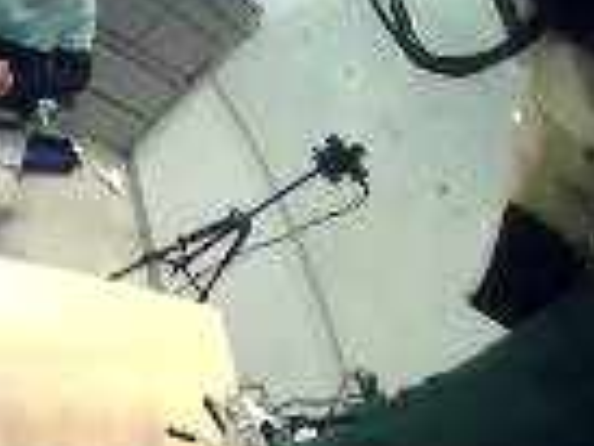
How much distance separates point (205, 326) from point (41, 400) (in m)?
0.516

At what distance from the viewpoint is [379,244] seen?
4.174 feet

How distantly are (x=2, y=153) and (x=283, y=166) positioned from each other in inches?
43.45

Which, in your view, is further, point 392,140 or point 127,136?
point 127,136

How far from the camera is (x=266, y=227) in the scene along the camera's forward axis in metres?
1.507

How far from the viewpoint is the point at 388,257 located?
4.072ft

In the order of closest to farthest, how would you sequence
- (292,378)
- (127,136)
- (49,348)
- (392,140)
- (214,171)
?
(49,348) → (292,378) → (392,140) → (214,171) → (127,136)

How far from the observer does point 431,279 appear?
3.788 ft

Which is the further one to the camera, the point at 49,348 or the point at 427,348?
the point at 427,348

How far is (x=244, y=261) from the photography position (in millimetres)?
1468

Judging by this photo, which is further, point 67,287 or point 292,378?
point 292,378

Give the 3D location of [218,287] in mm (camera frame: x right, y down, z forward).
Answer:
(-343, 283, 1472)

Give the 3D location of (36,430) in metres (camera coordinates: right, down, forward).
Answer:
(-0.340, 0.255, 0.274)

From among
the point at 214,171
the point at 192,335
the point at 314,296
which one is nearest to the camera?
the point at 192,335

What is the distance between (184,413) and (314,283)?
816 millimetres

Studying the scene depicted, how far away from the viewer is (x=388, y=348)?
1.110m

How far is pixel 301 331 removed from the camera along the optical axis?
1.248 m

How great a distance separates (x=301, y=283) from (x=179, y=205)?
2.763 ft

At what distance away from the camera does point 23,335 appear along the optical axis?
0.352 m

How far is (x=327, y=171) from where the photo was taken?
0.949 meters

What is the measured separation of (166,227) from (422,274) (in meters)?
1.268

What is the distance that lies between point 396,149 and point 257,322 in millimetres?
885

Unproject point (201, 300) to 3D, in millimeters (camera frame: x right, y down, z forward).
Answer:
(-305, 246, 1049)
